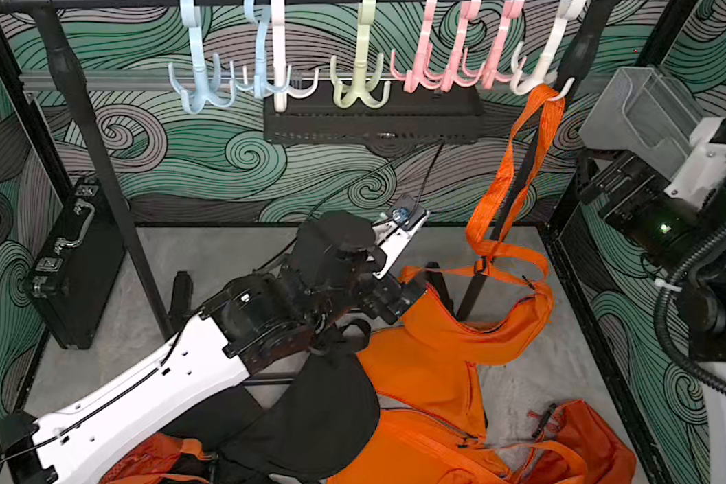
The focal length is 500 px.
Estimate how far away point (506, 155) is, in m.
0.61
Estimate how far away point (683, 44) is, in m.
0.88
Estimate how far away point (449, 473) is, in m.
0.84
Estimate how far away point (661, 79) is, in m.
0.89
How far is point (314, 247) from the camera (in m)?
0.44
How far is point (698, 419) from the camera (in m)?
0.85
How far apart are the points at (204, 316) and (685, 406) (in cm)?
89.7
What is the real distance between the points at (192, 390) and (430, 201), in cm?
94.5
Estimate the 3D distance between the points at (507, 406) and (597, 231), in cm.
48.3
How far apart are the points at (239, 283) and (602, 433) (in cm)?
73.2
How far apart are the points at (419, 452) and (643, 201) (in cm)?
53.4
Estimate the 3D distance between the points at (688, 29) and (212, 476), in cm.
110.8
